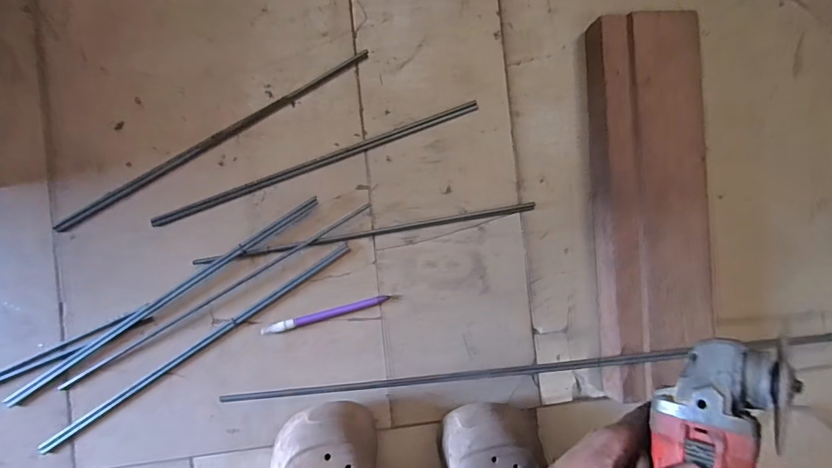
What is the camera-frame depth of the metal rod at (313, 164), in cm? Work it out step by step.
Opposite edges: (151, 224), (477, 103)
Real span across the view ~ 40.7 cm
Span in the image = sqrt((477 - 151)**2 + (224 - 103)**2) = 348 px
Focal length ~ 430 px
Distance = focal length * real span / span in the image = 430 * 40.7 / 348 = 50.3 cm
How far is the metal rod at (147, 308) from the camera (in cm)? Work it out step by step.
Opposite edges: (6, 405), (316, 200)
Real span across the view ~ 41.3 cm
Span in the image = sqrt((316 - 6)**2 + (405 - 200)**2) = 372 px
Distance = focal length * real span / span in the image = 430 * 41.3 / 372 = 47.7 cm
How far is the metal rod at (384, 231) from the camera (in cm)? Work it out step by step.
Opposite edges: (192, 263), (534, 205)
Real span across the view ~ 40.7 cm
Span in the image = sqrt((534 - 192)**2 + (263 - 205)**2) = 347 px
Distance = focal length * real span / span in the image = 430 * 40.7 / 347 = 50.4 cm
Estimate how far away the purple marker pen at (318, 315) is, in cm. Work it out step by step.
Opposite edges: (260, 331), (391, 297)
Real span across the view ~ 15.6 cm
Span in the image = sqrt((391 - 260)**2 + (331 - 297)**2) = 135 px
Distance = focal length * real span / span in the image = 430 * 15.6 / 135 = 49.7 cm
